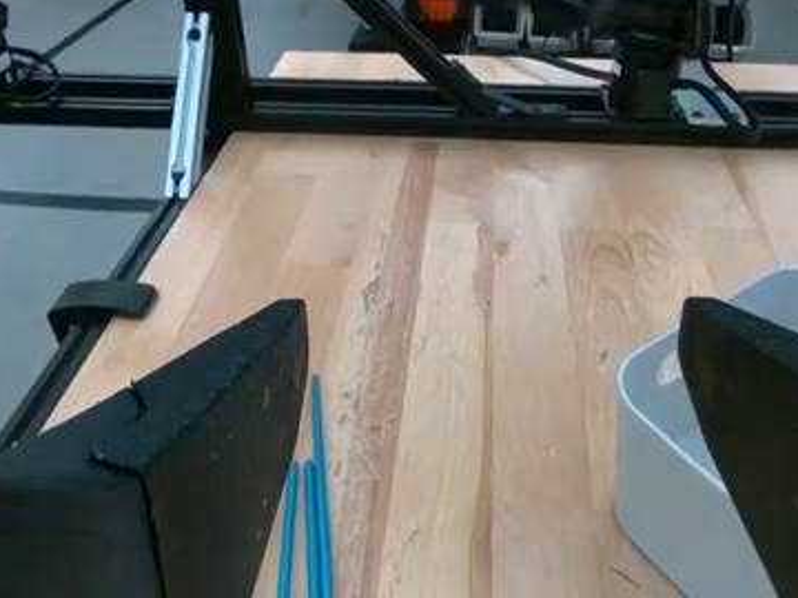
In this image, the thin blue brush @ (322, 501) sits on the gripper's left.
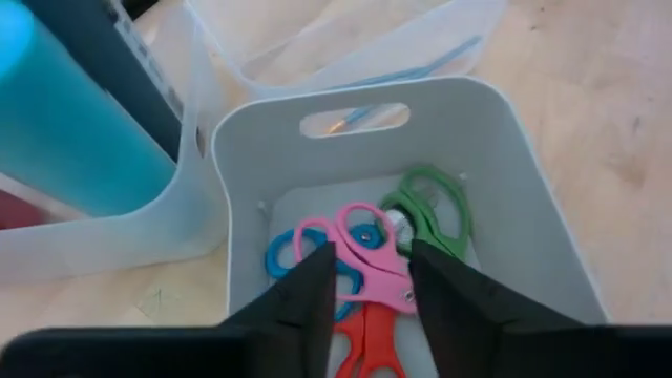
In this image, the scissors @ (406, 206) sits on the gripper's right.
